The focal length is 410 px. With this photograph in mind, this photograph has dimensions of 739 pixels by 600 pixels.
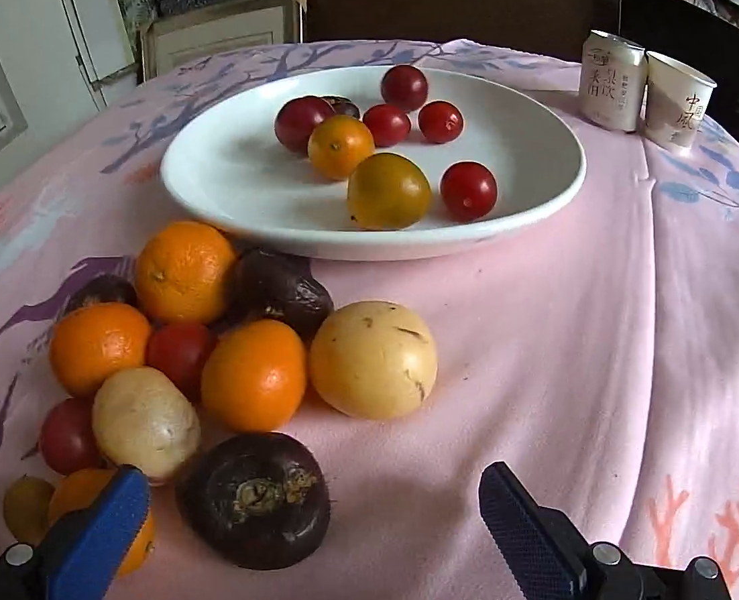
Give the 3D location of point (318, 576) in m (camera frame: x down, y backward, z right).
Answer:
(0.081, -0.101, -0.013)

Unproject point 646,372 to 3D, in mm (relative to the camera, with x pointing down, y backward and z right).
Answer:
(25, -142, 116)

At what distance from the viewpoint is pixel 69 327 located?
126 millimetres

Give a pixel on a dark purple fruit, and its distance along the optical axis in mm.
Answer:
(257, 499), 96 mm

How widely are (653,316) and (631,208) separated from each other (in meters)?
0.096

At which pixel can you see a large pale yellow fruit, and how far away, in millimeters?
[374,359], 126 millimeters

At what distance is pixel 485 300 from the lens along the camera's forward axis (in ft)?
0.579

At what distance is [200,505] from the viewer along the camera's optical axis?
0.094m

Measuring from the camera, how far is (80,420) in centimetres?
11.8

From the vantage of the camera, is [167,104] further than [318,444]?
Yes

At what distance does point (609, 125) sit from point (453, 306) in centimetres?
29.1

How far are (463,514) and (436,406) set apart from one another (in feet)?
0.132

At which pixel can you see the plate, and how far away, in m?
(233, 184), 0.239 m

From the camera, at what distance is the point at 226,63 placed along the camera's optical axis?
0.528 m

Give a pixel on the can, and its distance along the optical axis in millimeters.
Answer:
(612,80), 284 millimeters

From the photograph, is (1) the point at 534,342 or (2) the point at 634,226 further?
(2) the point at 634,226

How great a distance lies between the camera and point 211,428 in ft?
0.442

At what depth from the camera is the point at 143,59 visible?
116.7 cm

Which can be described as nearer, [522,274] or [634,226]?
[522,274]

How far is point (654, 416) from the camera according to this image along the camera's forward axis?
12.8 cm

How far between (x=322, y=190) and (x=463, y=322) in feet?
0.374
